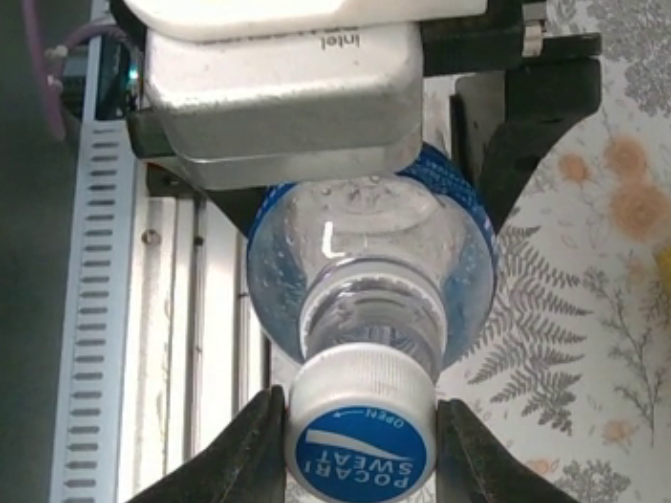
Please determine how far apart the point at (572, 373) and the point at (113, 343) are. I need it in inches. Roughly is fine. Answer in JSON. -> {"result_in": 12}
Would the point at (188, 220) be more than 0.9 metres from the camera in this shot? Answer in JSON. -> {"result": false}
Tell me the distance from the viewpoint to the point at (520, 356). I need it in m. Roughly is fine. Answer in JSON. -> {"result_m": 0.48}
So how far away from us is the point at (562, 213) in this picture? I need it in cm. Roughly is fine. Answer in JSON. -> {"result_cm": 51}
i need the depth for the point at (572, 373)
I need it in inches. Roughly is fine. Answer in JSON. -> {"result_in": 19}
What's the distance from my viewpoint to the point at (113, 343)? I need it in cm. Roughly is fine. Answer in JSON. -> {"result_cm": 49}
